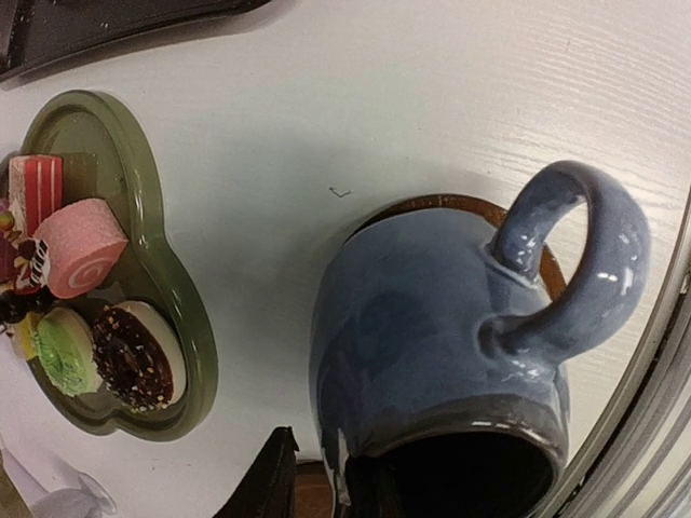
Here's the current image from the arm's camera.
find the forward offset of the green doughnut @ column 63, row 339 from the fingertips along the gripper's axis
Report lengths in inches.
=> 3.8 in
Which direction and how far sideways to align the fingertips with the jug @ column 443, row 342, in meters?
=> Right: 0.024 m
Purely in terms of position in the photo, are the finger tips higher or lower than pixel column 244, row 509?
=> Higher
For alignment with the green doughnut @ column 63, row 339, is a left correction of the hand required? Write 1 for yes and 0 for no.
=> 1
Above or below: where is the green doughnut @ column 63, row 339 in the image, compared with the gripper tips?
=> Above
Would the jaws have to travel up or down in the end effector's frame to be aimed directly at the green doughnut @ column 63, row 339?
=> Down
